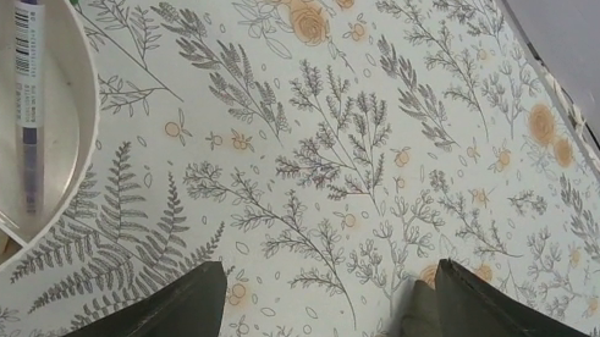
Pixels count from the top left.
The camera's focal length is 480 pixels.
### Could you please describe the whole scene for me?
A pale surface printed with grey leafy sprigs and small orange flowers fills most of the view. A rounded white container at the left edge holds a slim pen-like item with purple parts and a barcode label. Two dark gripper fingers reach in from the bottom, with a dark greyish object near the right one.

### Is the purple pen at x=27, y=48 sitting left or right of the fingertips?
left

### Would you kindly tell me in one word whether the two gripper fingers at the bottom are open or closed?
Open

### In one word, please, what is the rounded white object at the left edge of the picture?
Bowl

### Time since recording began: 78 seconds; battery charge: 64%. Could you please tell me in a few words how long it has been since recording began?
78 seconds

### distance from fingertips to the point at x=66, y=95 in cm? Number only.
13.1

